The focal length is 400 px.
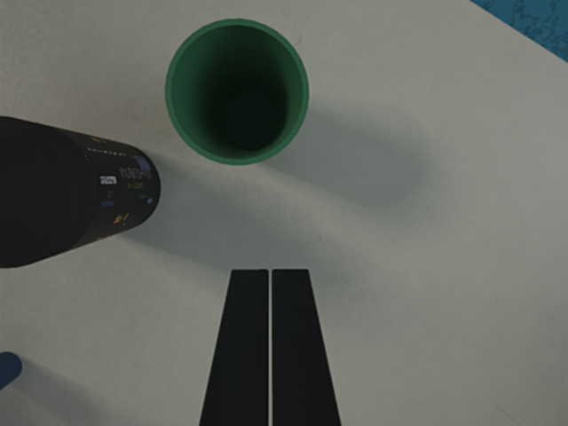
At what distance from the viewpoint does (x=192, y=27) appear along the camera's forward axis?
28.5 cm

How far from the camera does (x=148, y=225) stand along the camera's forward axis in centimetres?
29.6

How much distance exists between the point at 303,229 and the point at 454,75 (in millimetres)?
157

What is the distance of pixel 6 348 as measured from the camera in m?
0.302

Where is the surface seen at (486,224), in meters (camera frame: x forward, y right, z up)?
(0.302, 0.153, -0.008)

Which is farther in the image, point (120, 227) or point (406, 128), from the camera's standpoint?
point (406, 128)

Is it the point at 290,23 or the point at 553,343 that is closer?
the point at 290,23

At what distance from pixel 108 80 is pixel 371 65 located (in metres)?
0.189

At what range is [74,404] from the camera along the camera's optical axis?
307 millimetres

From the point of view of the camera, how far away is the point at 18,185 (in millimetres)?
149

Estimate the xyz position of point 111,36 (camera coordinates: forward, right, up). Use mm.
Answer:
(284, -122, 125)

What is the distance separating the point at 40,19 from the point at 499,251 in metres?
0.374

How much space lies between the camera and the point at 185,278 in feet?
0.986

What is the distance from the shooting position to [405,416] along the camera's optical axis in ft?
1.030

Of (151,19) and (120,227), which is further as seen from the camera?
(151,19)

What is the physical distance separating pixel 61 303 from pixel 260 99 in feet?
0.693

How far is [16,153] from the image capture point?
153 mm
